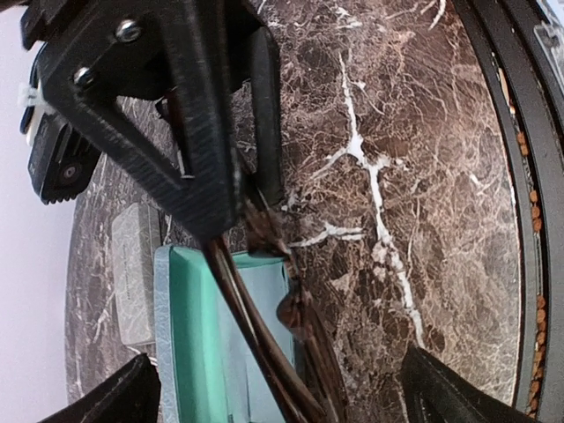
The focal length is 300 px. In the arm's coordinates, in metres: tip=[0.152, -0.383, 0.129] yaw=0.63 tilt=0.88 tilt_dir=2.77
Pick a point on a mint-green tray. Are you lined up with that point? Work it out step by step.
Mint-green tray: pixel (212, 379)
Where the gripper would land if lowered straight down: (375, 332)
Offset right in the picture ≈ -0.116 m
Offset up in the picture ≈ -0.038 m
Picture right, in the arm's axes = (cos(yaw), sin(yaw)) = (cos(0.63), sin(0.63)) = (0.808, 0.589)
Picture up, in the arm's axes = (-sin(yaw), cos(yaw)) = (-0.589, 0.808)
Move = offset right × picture right + offset up × picture up = -0.116 × (0.808, 0.589) + (-0.038) × (-0.589, 0.808) = (-0.071, -0.099) m
Target = tip + move = (0.152, -0.383) + (-0.071, -0.099) = (0.081, -0.482) m
Distance to move = √((-0.071)² + (-0.099)²) = 0.122 m
Lined up (within 0.02 m)? 0.122 ≥ 0.02, so no
